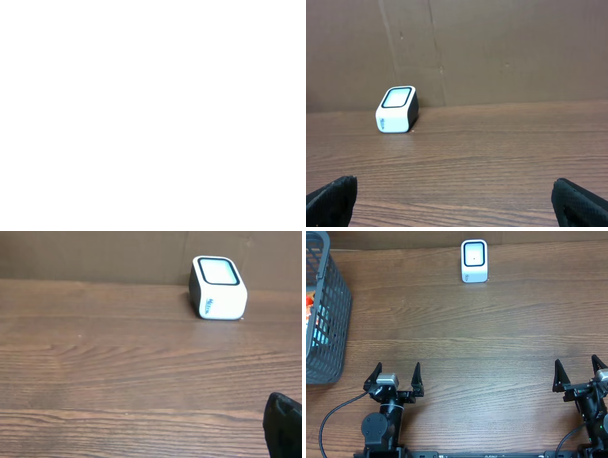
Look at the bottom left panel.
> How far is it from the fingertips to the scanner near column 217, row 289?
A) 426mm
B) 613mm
A) 426mm
